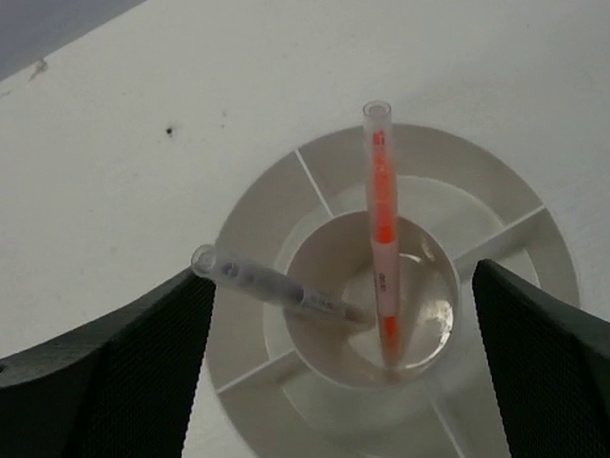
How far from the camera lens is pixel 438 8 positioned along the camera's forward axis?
0.319m

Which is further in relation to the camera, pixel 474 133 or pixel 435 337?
pixel 474 133

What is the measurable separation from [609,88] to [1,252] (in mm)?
399

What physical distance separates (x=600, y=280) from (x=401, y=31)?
18.9cm

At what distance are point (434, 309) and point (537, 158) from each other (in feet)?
0.501

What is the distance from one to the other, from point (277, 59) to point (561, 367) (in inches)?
11.63

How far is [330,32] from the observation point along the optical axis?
0.335 m

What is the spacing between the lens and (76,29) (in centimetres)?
40.3

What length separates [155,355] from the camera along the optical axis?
0.356ft

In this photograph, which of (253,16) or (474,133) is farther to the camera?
(253,16)

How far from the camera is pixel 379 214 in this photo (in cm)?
16.8

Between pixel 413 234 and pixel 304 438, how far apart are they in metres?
0.109

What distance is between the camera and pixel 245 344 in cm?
21.8

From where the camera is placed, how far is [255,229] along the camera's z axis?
22.7 cm

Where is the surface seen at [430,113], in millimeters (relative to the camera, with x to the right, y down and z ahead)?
(76, -69, 306)

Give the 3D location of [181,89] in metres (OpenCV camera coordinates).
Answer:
(-0.084, -0.095, 0.357)

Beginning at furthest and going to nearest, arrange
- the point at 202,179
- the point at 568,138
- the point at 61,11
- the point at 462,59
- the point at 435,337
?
the point at 61,11 → the point at 202,179 → the point at 462,59 → the point at 568,138 → the point at 435,337

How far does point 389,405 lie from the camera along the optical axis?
27.2 cm

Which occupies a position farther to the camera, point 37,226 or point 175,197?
point 37,226

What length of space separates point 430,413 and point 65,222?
260mm

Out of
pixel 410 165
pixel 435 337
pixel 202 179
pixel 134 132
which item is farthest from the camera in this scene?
pixel 134 132

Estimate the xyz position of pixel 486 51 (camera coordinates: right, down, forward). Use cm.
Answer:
(11.0, -10.8, 30.5)

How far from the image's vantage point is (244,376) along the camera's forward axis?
0.680 ft
